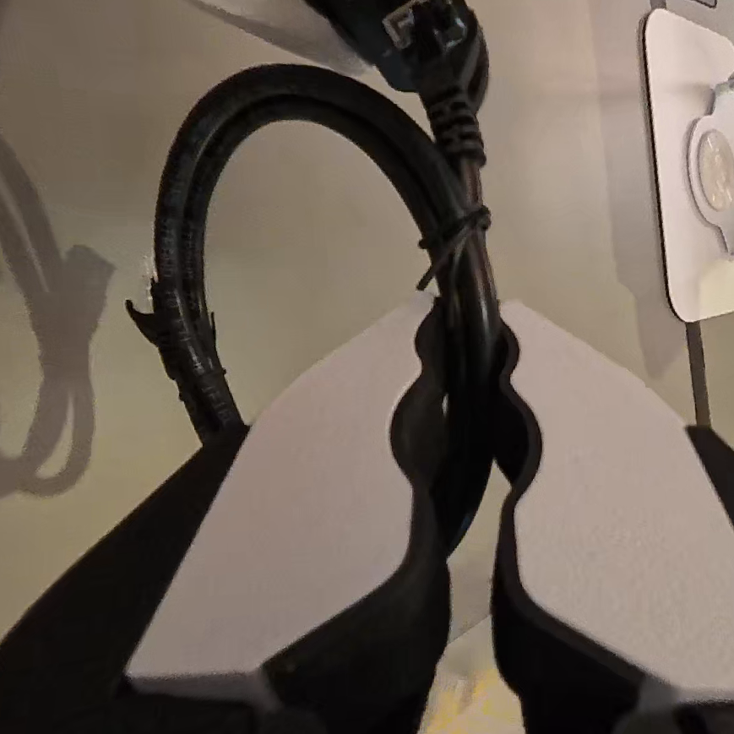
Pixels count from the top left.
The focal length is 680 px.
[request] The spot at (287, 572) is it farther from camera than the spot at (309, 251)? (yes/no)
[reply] No
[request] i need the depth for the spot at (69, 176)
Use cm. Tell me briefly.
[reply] Roughly 23.3 cm.
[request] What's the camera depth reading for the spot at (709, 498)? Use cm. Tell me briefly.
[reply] Its depth is about 7.7 cm.
